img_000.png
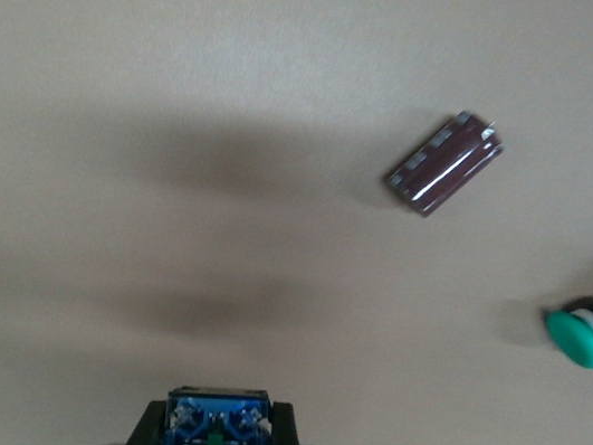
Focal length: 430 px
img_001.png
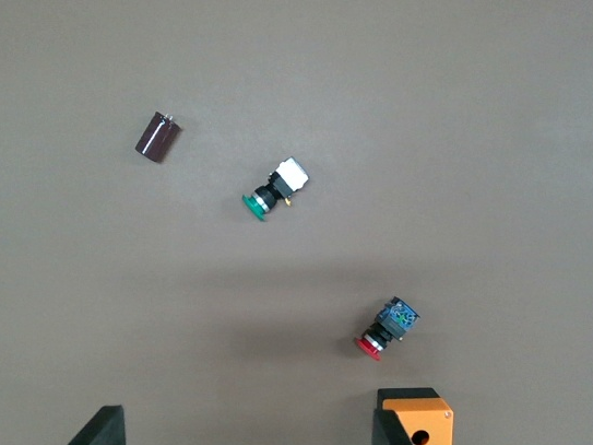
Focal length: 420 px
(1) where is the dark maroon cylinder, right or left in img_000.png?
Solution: right
